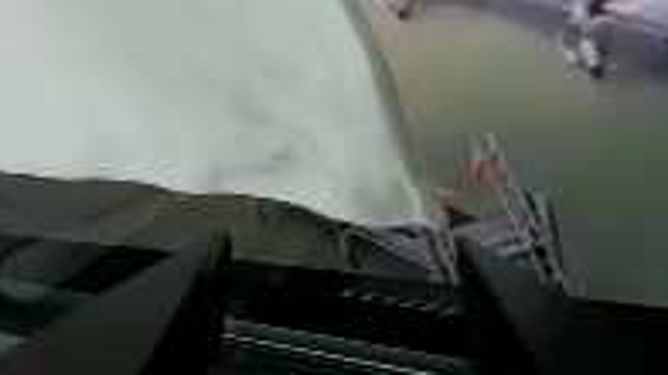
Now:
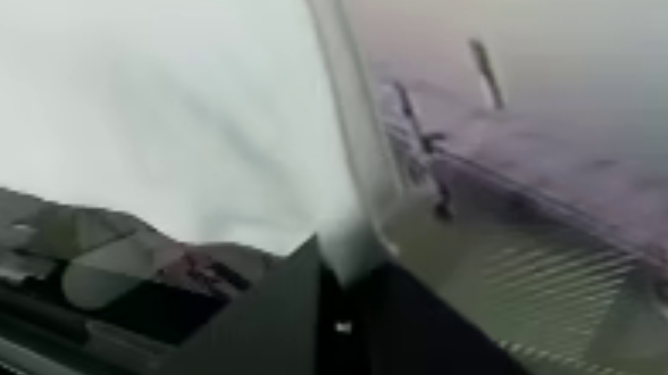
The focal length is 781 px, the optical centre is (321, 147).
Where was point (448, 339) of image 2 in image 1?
on the gripper
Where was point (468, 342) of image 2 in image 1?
on the gripper
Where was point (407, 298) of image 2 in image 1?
on the gripper
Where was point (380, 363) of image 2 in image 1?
on the gripper
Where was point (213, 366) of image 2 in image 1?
on the gripper
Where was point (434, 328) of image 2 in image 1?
on the gripper
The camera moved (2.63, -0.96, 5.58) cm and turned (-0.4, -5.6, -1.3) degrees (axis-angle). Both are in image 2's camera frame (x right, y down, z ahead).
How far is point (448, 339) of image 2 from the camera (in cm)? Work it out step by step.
In image 1: it moves with the camera, so can't triangulate
Depth by eye ≈ 11.4 cm
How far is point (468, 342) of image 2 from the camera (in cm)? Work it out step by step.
In image 1: it moves with the camera, so can't triangulate
Depth by eye ≈ 11.3 cm
